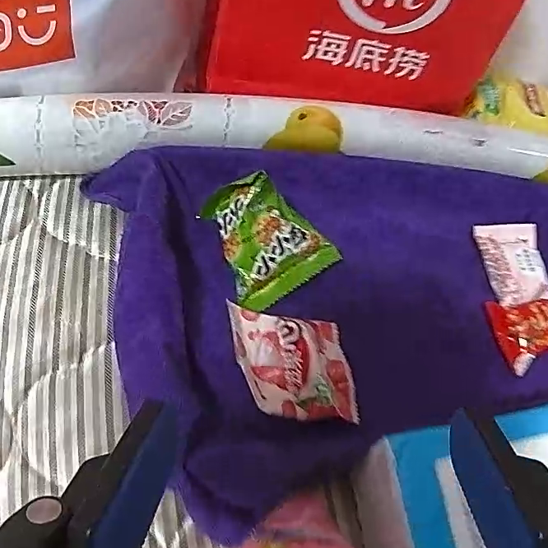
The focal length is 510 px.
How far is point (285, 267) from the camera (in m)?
0.301
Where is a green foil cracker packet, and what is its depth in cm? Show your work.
Location: (274, 248)
Endpoints: (227, 184), (295, 287)
Apparent span = sqrt((295 - 227)^2 + (287 - 184)^2) = 123 px
Actual span ≈ 7.4 cm
Distance = focal length * actual span / apparent span = 510 * 7.4 / 123 = 30.7 cm
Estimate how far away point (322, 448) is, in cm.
22.9
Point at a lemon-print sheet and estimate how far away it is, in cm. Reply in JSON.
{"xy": [50, 132], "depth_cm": 27.6}
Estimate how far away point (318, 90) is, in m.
0.373
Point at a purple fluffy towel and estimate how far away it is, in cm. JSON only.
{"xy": [406, 289], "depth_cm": 34.4}
